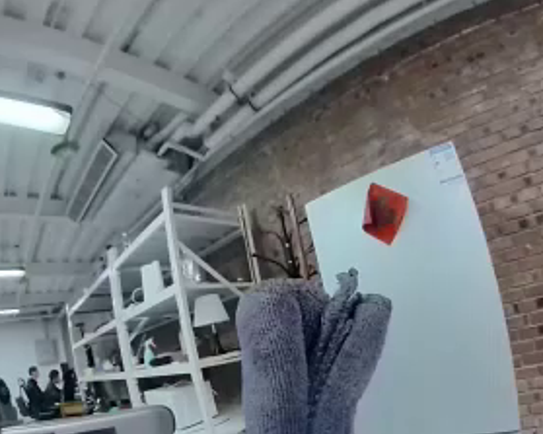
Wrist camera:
How far away does the surface at column 230, row 168 sit from the point where this was shot? (Unit: meters) Tell me briefly.
About 2.37 metres.
How far away does the surface at column 119, row 117 sit from the point where this was shot? (Unit: meters) Tell me briefly.
About 2.22 metres.
How far away does the surface at column 125, row 168 sit from the point where this was shot? (Unit: meters) Tell me briefly.
About 2.35 metres.
